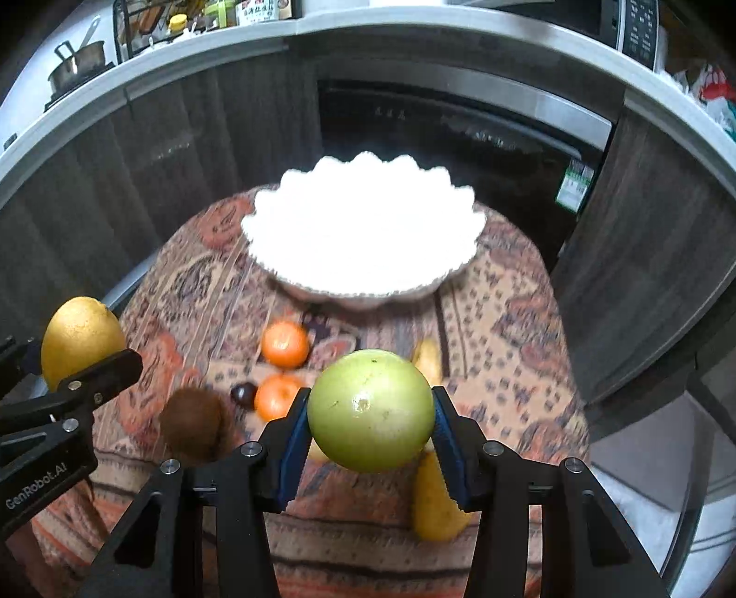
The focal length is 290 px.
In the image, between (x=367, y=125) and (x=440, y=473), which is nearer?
(x=440, y=473)

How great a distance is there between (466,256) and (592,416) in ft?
2.324

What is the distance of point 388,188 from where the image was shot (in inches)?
16.20

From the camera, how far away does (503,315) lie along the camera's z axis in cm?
29.9

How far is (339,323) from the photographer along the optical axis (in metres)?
0.299

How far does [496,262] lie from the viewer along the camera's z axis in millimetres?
354

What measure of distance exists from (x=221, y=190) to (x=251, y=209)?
178 mm

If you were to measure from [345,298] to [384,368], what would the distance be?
0.158 m

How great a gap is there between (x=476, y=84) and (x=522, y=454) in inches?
20.01

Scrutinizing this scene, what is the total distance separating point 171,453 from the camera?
0.646 feet

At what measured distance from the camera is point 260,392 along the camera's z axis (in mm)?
212

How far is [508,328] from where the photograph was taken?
28.7 centimetres

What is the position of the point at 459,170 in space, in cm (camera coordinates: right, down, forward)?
(17.1, -24.6, 48.6)

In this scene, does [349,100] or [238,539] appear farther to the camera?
[349,100]

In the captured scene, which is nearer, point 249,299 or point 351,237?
point 249,299

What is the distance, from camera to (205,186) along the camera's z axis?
50.3 cm

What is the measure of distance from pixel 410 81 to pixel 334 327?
1.494ft

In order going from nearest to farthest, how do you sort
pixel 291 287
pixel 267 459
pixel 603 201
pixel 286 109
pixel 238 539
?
pixel 238 539 → pixel 267 459 → pixel 291 287 → pixel 603 201 → pixel 286 109

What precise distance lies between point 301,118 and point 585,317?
0.796m

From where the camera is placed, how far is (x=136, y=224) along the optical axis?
40.6 centimetres

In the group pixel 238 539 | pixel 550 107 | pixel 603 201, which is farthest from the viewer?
pixel 603 201

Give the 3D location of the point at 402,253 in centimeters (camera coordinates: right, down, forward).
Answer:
(4.3, -5.7, 35.6)

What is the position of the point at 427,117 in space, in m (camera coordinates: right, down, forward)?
(0.108, -0.337, 0.445)
